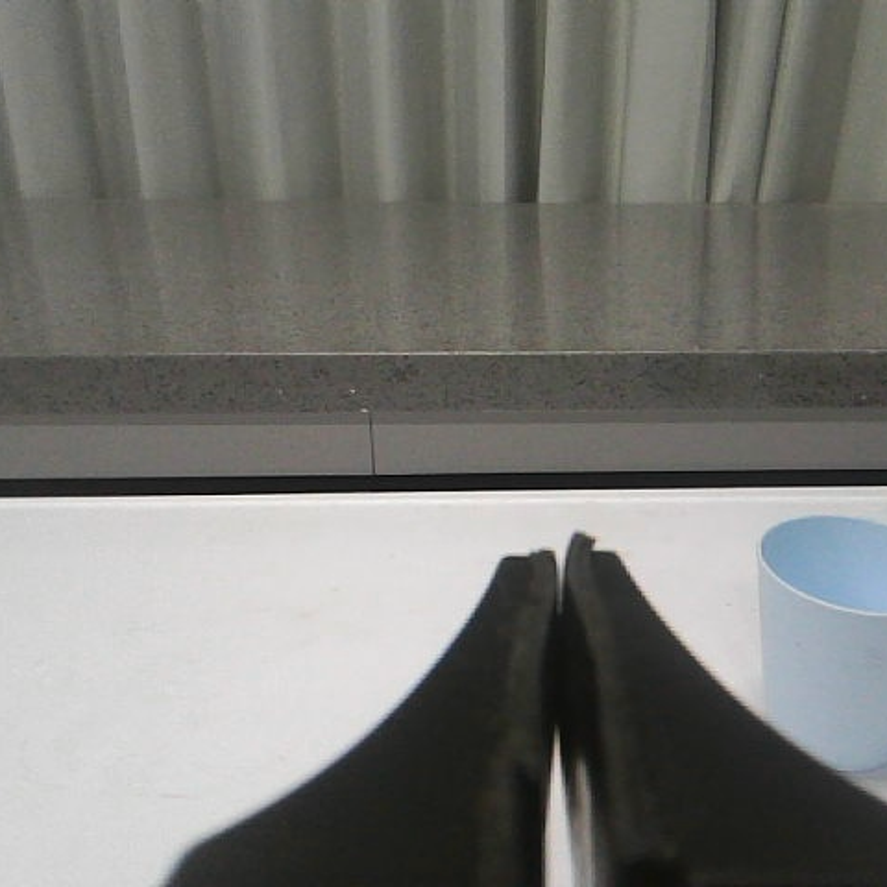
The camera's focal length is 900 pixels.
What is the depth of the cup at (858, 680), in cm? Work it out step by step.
Real size ≈ 10.3 cm
Opposite edges: (858, 518), (858, 771)
Apparent size = 771 − 518 = 253 px
Distance = focal length × real size ÷ apparent size = 900 × 10.3 ÷ 253 = 36.6 cm
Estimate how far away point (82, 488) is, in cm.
59.4
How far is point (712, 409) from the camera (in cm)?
58.5
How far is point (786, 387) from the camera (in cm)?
57.4
